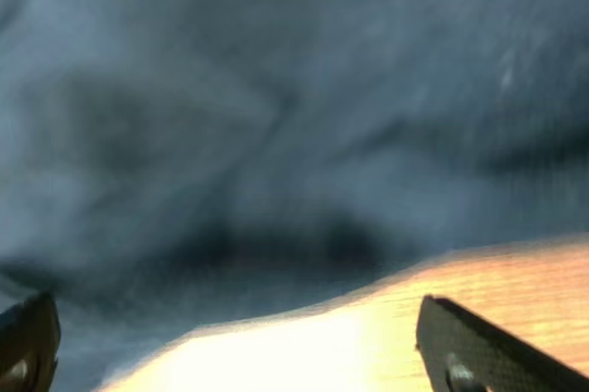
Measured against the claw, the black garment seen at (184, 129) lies left.
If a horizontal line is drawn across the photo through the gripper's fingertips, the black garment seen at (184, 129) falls above it.
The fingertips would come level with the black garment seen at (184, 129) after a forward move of 3.5 cm.
